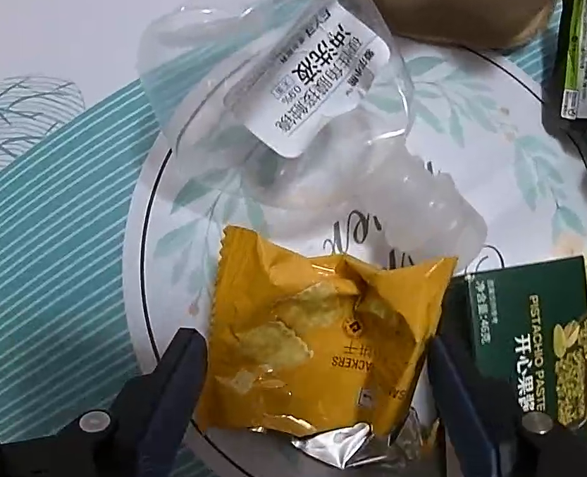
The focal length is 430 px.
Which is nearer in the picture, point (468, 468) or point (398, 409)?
point (468, 468)

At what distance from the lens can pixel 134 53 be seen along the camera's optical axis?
6.08 inches

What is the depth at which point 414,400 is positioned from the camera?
0.120 m

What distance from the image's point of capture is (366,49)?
4.57 inches

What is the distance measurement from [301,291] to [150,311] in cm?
5.6

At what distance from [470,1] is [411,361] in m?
0.127

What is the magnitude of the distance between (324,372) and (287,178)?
0.066 m

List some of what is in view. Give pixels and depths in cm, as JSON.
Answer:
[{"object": "yellow cracker wrapper", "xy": [324, 348], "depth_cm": 12.4}, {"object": "white label", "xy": [289, 87], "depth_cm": 11.5}]

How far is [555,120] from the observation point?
167 mm

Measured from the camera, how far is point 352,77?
11.8cm

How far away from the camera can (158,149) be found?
150 mm

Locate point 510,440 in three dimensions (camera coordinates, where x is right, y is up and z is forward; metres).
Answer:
(0.042, -0.040, 0.071)

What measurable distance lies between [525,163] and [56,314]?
0.637 ft

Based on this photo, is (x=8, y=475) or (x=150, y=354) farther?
(x=150, y=354)

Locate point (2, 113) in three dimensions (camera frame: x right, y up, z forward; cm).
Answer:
(-12.2, 5.0, 14.6)

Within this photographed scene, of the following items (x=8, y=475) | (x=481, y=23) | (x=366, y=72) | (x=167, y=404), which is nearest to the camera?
(x=8, y=475)

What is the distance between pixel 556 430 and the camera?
69 mm

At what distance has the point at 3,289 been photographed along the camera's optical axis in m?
0.137
